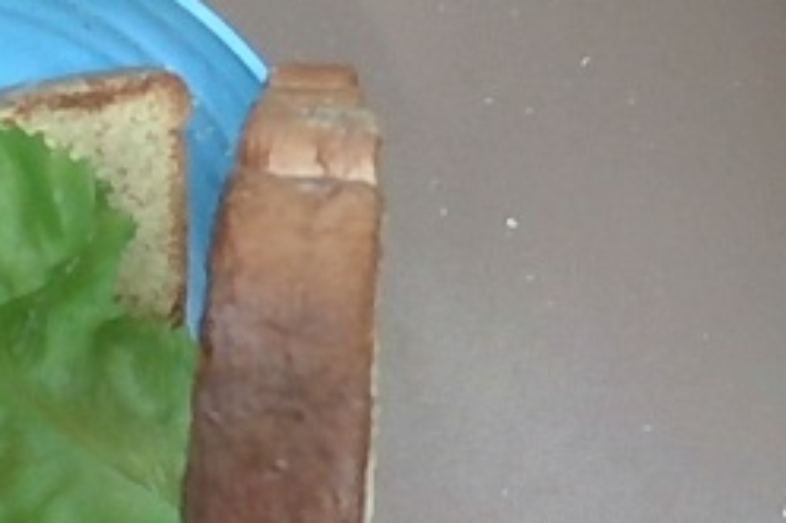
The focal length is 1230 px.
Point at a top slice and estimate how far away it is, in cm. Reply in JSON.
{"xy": [280, 496], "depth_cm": 11.5}
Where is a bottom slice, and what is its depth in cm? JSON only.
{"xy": [109, 163], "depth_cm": 27.2}
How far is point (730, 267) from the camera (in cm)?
39.5
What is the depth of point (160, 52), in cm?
27.7
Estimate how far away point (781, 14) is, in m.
0.370
